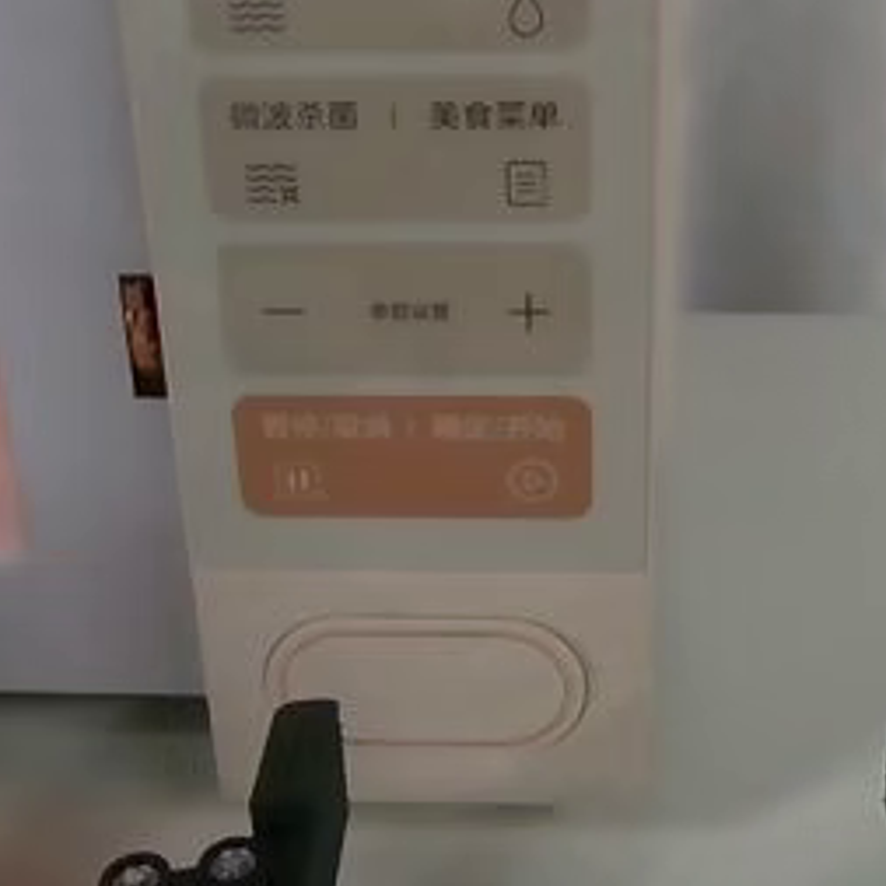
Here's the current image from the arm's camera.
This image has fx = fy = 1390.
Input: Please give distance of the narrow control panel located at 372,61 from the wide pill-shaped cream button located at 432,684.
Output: 11.3 centimetres
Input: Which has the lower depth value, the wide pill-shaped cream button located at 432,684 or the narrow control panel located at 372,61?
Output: The narrow control panel
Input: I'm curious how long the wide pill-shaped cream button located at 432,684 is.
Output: 5.7 centimetres
